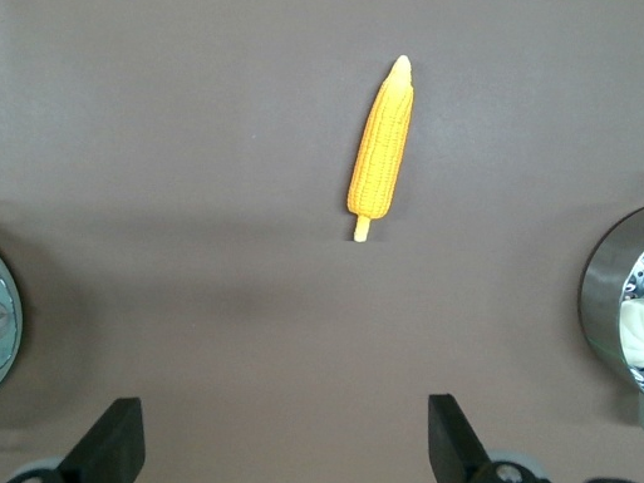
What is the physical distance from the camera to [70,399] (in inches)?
24.11

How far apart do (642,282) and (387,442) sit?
0.36m

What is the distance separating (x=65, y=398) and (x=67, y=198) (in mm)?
252

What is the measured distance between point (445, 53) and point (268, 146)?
0.744 ft

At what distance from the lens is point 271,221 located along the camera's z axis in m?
0.57

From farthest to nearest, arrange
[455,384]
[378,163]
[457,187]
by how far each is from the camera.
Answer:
[455,384] > [457,187] > [378,163]

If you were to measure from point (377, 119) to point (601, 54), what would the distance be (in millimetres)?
267

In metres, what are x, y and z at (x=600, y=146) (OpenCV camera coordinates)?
(0.321, -0.110, 0.554)

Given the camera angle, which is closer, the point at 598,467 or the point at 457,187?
the point at 457,187

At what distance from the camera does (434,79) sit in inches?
21.48

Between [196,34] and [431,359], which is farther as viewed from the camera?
[431,359]

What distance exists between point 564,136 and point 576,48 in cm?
9.8

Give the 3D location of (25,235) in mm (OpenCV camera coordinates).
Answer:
(-357, -8, 580)

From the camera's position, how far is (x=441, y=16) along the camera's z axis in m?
0.53

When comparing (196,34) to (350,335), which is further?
(350,335)

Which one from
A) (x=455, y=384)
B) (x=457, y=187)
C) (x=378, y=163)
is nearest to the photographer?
(x=378, y=163)

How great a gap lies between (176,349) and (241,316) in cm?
9.2

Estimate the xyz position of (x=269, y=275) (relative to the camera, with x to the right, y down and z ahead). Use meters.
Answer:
(-0.063, 0.040, 0.584)

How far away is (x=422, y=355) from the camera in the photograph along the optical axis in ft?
1.96

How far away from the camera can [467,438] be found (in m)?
0.12

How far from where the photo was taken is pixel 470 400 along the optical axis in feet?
1.99

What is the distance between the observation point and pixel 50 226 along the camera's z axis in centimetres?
57.8

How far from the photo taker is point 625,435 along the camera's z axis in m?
0.61
